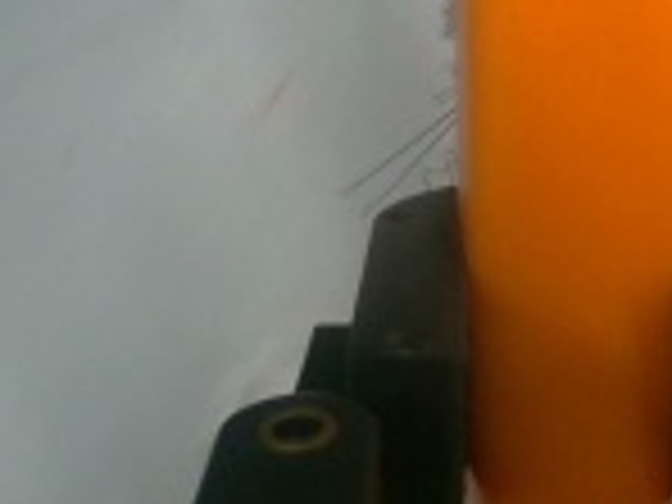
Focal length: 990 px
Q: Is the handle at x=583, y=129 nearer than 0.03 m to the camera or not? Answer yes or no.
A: No.
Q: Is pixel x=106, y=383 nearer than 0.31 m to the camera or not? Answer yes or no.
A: Yes.
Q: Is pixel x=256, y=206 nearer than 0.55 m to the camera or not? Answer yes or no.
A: Yes.
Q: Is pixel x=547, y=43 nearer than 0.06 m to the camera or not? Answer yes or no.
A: No.
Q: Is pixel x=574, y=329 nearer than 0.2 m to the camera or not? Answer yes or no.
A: Yes.
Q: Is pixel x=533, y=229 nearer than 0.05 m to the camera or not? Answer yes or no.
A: No.
